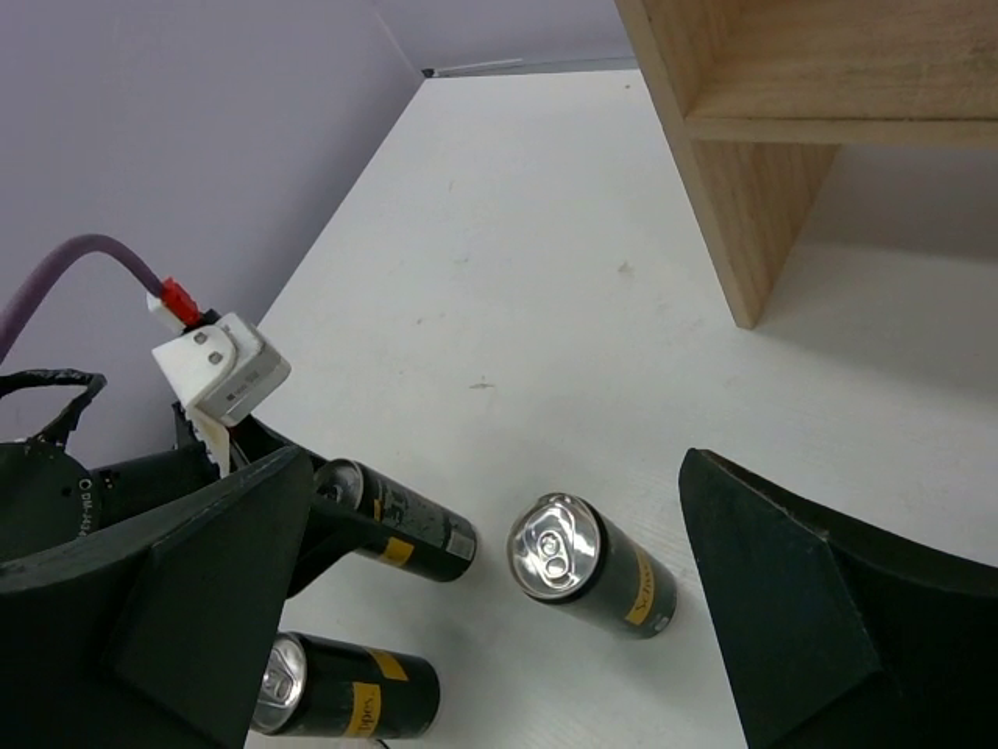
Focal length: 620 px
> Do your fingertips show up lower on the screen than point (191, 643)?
no
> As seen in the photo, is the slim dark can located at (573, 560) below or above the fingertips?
below
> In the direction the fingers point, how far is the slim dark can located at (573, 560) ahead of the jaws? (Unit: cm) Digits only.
5
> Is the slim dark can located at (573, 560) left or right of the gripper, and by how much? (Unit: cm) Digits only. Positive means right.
4
